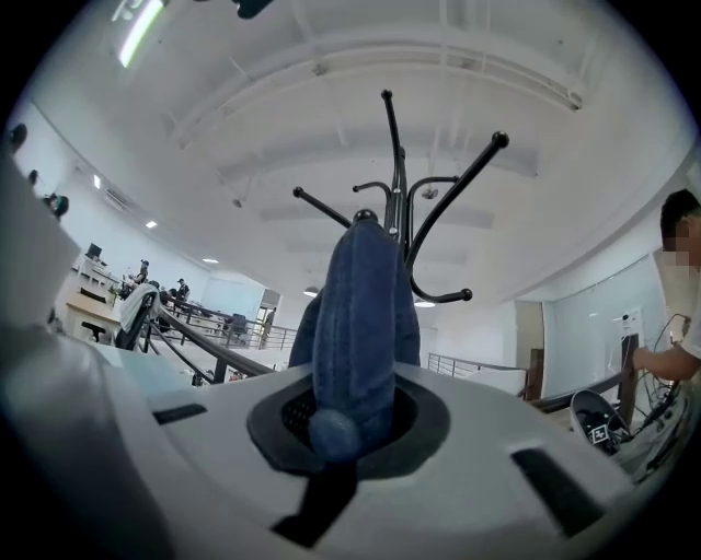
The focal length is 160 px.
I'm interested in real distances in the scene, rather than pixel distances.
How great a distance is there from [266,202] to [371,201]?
249.0 cm

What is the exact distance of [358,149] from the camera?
2.260 metres

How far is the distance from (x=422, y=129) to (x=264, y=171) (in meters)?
2.880

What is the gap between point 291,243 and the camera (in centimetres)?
503.7

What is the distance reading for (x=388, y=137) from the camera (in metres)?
1.999

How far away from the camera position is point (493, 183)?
6.967 feet

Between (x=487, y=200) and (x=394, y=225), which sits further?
(x=487, y=200)

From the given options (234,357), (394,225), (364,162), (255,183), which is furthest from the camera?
(255,183)

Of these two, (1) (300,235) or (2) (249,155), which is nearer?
(2) (249,155)

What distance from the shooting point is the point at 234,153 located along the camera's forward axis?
2300 mm

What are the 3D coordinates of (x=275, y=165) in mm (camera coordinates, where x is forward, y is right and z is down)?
(2628, -1432, -2095)

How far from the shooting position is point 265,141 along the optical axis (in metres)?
2.165

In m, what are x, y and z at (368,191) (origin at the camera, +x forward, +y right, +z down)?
(3.066, 0.346, -1.677)

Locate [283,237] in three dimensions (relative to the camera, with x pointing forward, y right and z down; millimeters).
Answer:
(4845, -2109, -1189)

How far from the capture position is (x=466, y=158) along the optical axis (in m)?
1.879

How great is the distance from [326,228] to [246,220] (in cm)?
223.3

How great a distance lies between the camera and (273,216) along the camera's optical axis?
3.985 meters

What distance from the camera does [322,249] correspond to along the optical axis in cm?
513.7

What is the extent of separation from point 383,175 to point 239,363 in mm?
3200

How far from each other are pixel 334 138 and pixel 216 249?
578.8 cm

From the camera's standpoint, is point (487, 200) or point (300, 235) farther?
point (300, 235)

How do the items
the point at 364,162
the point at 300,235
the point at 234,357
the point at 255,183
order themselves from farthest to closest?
1. the point at 300,235
2. the point at 255,183
3. the point at 364,162
4. the point at 234,357

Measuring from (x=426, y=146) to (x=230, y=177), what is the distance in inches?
150.91
